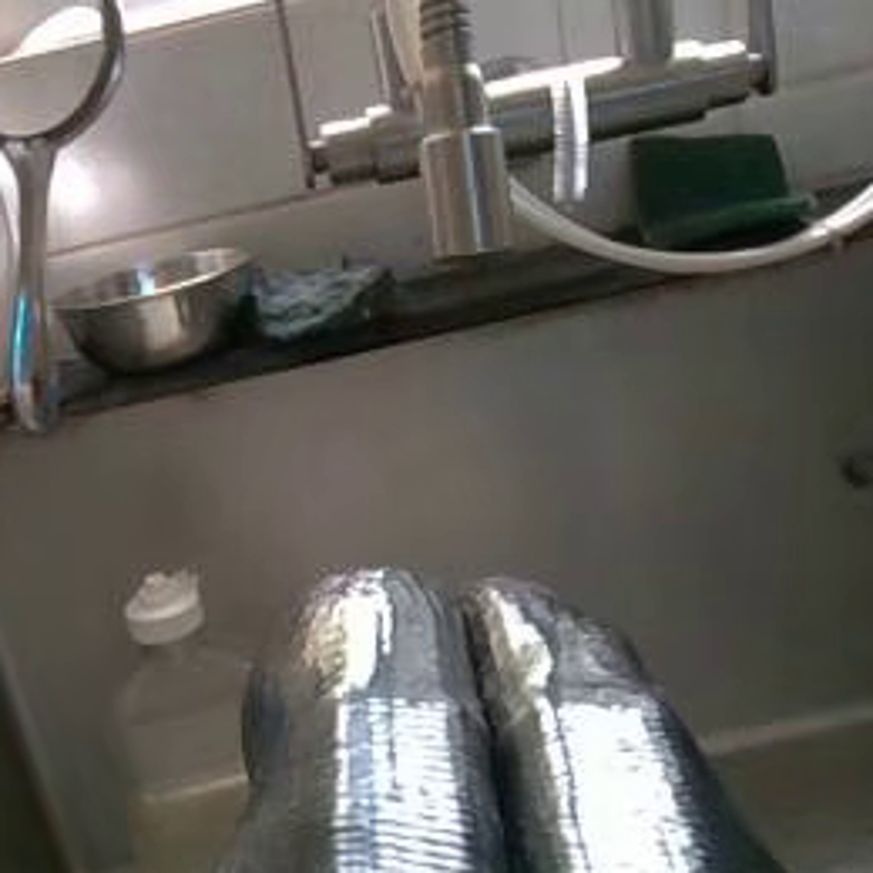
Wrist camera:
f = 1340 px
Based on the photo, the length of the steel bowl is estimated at 0.076 m.
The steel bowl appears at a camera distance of 0.534 m.
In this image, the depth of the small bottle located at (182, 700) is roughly 0.516 m.
